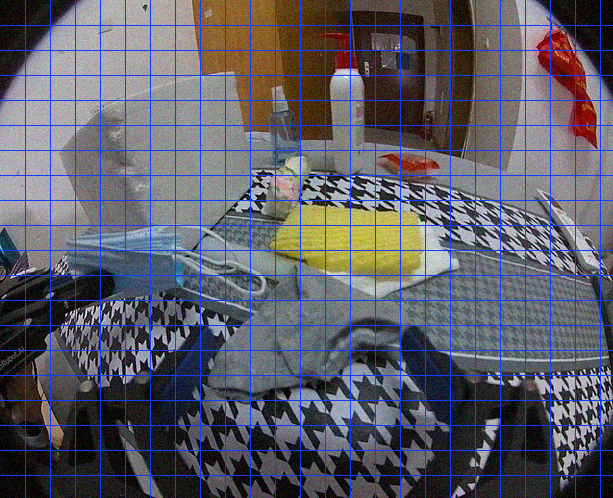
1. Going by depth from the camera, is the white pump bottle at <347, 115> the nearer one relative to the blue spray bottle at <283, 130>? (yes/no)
yes
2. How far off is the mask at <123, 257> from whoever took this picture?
about 0.106 metres
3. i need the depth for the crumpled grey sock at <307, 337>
about 0.121 metres
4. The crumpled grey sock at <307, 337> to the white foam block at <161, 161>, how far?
about 0.174 metres
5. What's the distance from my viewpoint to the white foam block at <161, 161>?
about 0.153 metres
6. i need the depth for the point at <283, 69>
about 0.990 metres
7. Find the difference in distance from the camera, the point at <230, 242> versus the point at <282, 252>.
about 0.043 metres
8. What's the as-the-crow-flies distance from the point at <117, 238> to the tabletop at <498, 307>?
about 0.272 metres
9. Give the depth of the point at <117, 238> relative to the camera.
about 0.107 metres
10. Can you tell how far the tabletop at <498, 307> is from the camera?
about 0.137 metres
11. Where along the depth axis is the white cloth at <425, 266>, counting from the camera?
about 0.166 metres
